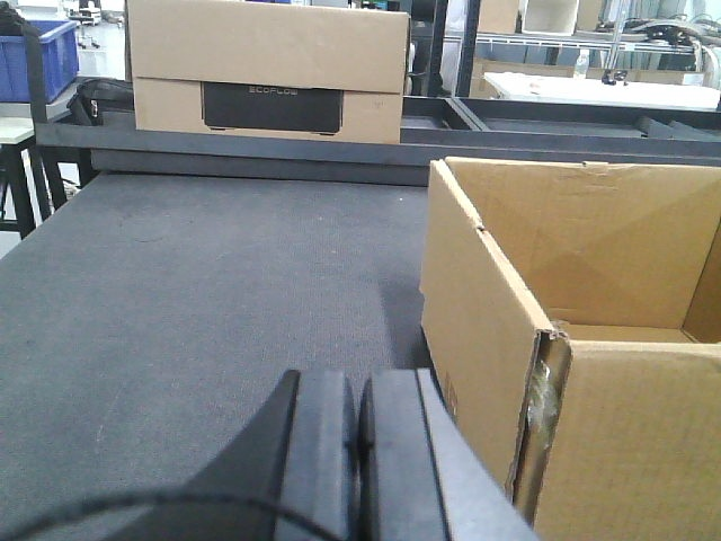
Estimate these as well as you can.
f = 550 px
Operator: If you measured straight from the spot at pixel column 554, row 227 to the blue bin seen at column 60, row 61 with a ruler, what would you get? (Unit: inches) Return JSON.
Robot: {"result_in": 54.4}
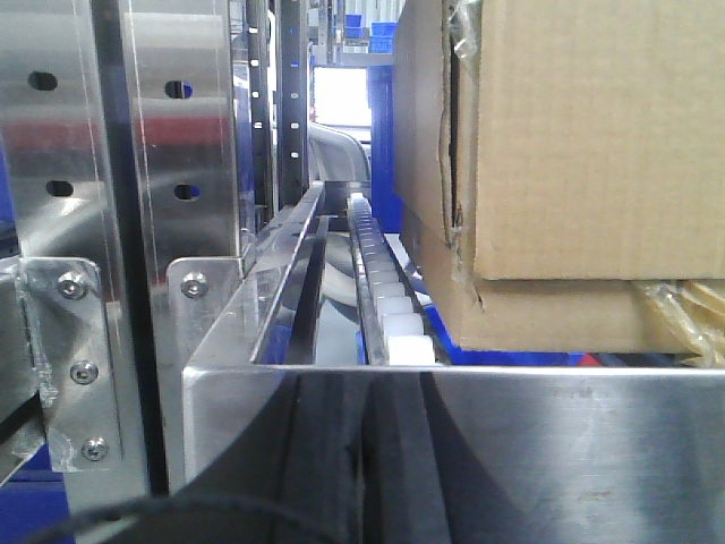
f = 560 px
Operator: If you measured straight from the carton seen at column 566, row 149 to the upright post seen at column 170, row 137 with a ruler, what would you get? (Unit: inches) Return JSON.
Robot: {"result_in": 7.0}
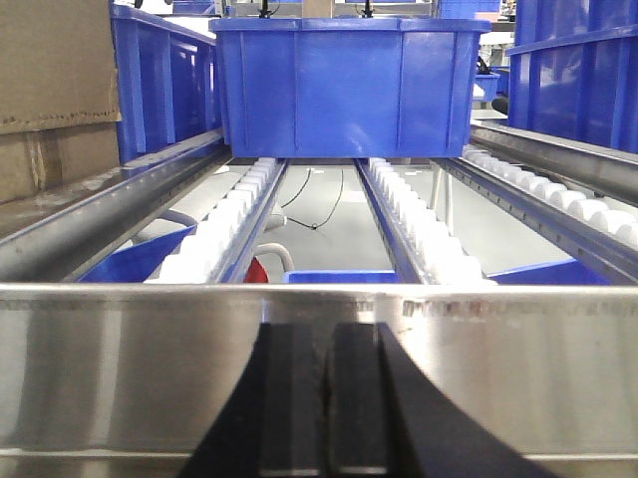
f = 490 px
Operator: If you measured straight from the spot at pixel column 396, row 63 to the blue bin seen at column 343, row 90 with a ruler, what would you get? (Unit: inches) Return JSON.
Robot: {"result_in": 2.9}
